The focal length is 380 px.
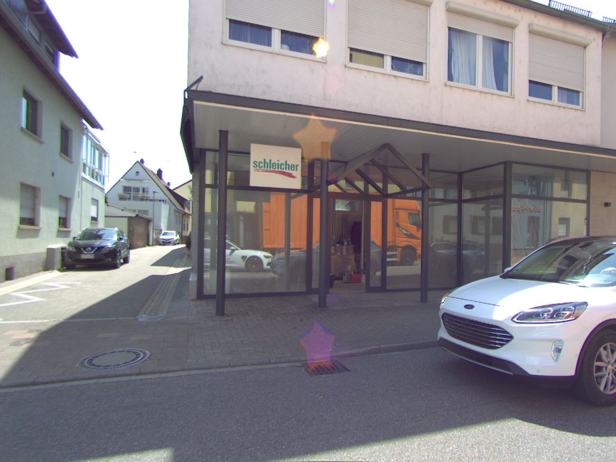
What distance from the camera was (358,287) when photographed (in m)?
9.79

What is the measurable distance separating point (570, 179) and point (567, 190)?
703 mm

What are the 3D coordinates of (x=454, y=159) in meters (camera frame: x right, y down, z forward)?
(3.69, -1.73, 9.32)

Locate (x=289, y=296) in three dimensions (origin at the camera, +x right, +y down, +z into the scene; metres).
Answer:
(-0.41, 1.44, 8.70)

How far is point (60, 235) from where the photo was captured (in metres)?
16.3

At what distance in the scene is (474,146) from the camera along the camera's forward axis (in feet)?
26.1

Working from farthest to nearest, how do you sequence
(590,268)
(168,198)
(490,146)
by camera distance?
1. (168,198)
2. (490,146)
3. (590,268)

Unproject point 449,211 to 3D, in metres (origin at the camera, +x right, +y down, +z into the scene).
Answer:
(4.06, -0.54, 10.62)

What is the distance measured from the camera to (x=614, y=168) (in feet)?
32.5

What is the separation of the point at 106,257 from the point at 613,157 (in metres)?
16.6

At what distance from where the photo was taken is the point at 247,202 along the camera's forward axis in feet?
29.3

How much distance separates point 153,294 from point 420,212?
6457 millimetres

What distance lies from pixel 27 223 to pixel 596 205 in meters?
17.0

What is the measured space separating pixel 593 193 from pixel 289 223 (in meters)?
8.25

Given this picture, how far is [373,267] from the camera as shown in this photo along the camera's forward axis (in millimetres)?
9860

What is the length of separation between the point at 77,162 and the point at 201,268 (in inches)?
539

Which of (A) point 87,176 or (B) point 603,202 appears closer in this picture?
(B) point 603,202

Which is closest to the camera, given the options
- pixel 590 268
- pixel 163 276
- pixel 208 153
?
pixel 590 268

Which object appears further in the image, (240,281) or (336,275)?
(336,275)

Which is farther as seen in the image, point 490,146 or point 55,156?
point 55,156

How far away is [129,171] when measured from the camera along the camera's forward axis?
4735 cm

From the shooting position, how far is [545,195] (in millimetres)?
9235

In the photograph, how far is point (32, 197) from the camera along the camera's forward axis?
45.0 ft
